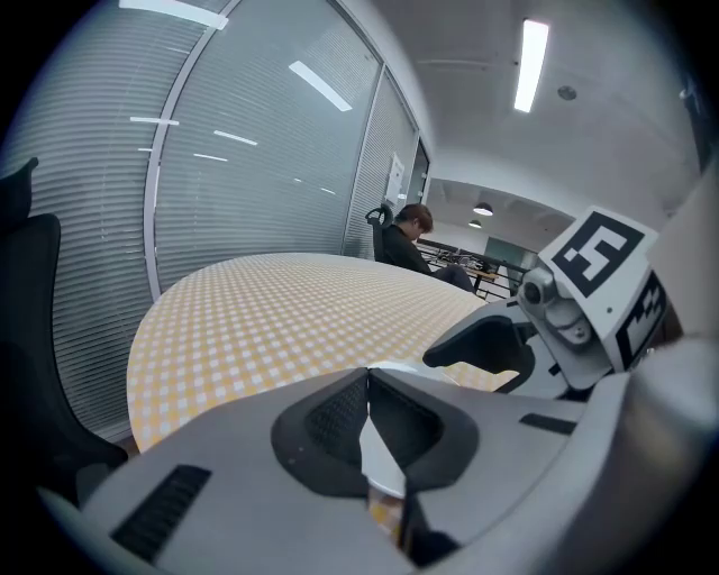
In this image, the depth of the surface at x=470, y=326 is roughly 144 mm.
In this image, the depth of the surface at x=355, y=332 is roughly 266 mm.
In this image, the depth of the surface at x=444, y=153 is roughly 2305 mm.
In this image, the depth of the surface at x=402, y=142 is roughly 1426 mm.
